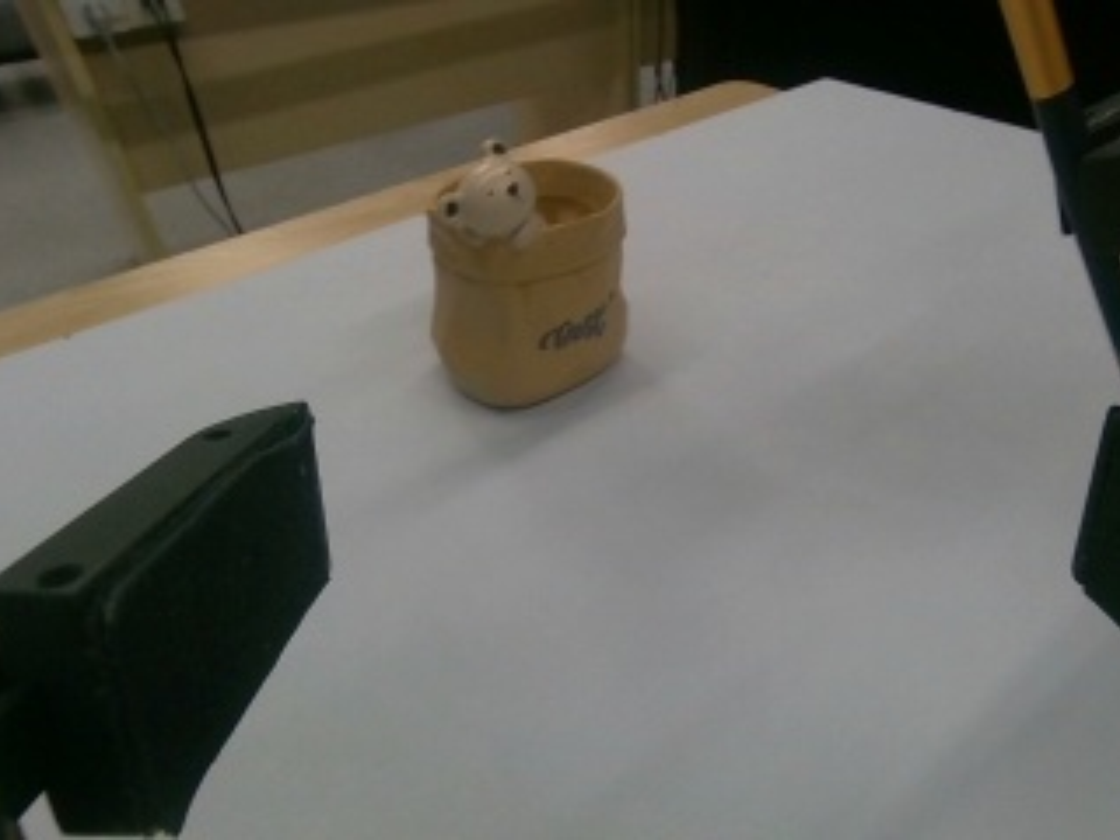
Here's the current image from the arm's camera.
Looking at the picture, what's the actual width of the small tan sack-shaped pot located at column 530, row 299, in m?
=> Maybe 0.071 meters.
